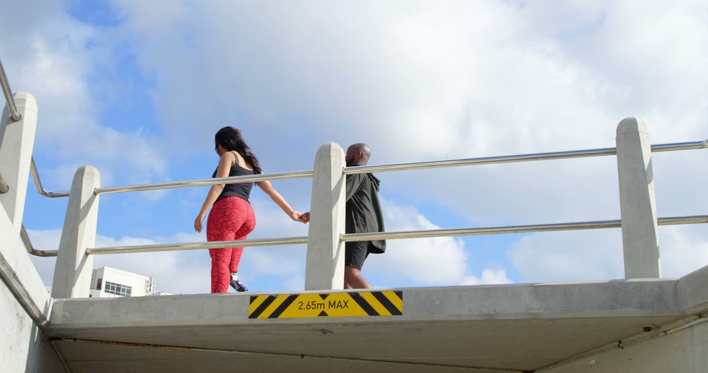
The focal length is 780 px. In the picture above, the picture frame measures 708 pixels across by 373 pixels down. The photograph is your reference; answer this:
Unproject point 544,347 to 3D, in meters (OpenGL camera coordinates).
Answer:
(1.47, -1.25, -6.07)

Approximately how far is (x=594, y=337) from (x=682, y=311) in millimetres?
899

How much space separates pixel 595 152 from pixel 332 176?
1.93 m

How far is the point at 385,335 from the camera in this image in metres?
5.77

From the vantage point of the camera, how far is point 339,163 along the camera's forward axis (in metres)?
6.03

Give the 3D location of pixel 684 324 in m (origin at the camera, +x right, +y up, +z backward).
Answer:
(2.07, -0.86, -4.91)

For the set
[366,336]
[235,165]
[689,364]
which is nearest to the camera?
[689,364]

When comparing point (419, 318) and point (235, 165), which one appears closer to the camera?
point (419, 318)

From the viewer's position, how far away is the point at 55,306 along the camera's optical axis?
6000 mm

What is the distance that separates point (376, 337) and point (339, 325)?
0.46 m

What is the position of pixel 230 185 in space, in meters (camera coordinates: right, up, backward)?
(-1.06, 0.01, -6.71)

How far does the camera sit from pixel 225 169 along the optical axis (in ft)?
22.1

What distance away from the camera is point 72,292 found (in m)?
6.22

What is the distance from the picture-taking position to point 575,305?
5023 mm

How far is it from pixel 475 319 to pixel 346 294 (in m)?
0.90

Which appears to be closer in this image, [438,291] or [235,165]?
[438,291]

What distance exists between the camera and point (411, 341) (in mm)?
5949

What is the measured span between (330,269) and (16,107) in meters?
2.71

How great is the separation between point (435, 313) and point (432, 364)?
1.68 metres

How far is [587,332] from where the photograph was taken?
216 inches

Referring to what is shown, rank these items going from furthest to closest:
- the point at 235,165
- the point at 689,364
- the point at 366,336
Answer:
the point at 235,165 > the point at 366,336 > the point at 689,364

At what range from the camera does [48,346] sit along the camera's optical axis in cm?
623
